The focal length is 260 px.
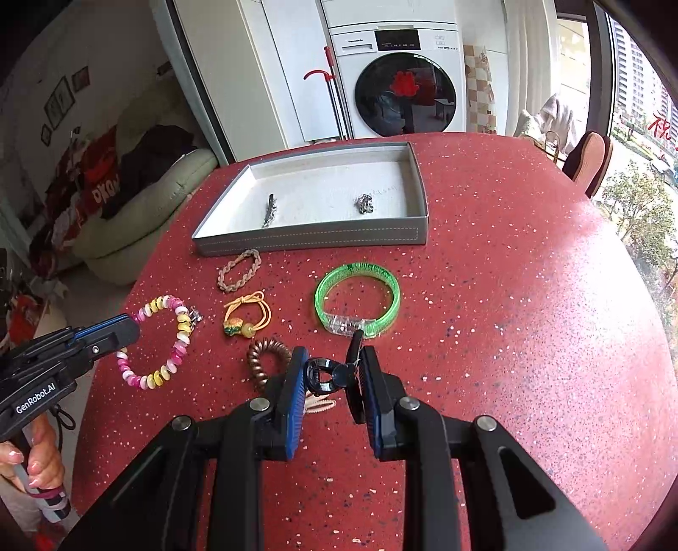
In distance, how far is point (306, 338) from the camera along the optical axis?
223 millimetres

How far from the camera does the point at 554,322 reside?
0.563ft

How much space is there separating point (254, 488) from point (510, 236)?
0.32m

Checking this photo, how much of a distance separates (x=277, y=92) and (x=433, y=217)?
102.9 centimetres

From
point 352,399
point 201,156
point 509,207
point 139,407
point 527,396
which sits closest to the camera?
point 352,399

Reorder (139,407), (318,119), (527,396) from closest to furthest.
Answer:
(527,396), (139,407), (318,119)

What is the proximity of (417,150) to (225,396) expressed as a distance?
47.0 cm

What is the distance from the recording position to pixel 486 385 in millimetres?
162

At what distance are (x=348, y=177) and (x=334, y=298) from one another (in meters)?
0.23

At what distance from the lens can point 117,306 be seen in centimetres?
120.7

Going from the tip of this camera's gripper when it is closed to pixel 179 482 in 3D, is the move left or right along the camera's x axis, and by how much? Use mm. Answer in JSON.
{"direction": "left", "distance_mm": 40}

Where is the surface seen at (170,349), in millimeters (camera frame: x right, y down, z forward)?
(-180, 67, 248)

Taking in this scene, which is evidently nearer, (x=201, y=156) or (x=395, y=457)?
(x=395, y=457)

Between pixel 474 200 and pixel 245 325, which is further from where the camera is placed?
pixel 474 200

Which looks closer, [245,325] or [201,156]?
[245,325]

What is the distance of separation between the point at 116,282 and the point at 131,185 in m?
0.59

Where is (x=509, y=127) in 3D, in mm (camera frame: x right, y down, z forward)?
(853, -776, 850)

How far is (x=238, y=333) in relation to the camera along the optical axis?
0.770 feet

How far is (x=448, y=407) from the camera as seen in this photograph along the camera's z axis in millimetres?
161

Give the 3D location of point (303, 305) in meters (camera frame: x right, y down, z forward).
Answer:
(-0.027, 0.015, 0.246)

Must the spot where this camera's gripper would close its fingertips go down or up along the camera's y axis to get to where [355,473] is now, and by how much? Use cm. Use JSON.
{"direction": "down", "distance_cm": 9.0}

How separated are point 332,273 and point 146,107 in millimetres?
1719

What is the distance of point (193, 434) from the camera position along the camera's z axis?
63 millimetres

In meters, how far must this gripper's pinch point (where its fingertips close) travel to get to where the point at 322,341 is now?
0.09

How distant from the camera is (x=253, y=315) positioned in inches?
9.91

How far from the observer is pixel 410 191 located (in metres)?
0.32

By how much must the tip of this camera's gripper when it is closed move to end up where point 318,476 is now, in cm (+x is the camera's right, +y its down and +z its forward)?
(-1.1, 9.5, 2.0)
